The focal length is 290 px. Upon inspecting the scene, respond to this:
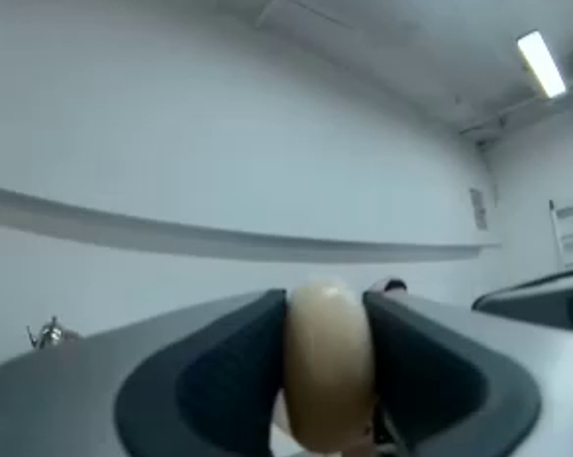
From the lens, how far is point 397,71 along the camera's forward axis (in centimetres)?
228.1

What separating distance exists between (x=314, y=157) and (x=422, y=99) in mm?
1712

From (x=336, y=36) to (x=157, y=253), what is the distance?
1948mm

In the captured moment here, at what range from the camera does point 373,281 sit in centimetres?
215.5

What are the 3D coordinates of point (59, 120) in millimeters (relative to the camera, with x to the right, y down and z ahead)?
(-1006, -412, 1081)

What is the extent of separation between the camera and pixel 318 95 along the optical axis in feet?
6.529

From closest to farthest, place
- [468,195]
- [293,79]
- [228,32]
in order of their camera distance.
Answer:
1. [228,32]
2. [293,79]
3. [468,195]

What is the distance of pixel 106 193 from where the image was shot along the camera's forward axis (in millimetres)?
1181

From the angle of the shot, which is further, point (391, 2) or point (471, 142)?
point (471, 142)

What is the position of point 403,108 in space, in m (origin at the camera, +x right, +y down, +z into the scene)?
(1.167, -1.161, 2.625)

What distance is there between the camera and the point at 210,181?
1.456m

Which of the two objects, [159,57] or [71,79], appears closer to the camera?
[71,79]

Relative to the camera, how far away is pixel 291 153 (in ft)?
5.775

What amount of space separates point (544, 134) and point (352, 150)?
10.167 ft

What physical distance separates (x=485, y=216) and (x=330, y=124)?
253.9 centimetres

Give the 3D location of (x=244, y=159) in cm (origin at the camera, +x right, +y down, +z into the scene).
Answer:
(-23.4, -36.7, 157.7)

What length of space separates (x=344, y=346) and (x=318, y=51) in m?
2.457

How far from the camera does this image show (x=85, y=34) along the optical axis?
113.7 centimetres

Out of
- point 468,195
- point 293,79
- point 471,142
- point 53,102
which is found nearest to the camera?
point 53,102

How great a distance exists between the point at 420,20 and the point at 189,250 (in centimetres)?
242.9

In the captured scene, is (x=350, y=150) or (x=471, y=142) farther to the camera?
(x=471, y=142)

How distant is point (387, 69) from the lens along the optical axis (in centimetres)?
226.6

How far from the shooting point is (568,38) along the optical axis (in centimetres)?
180.1
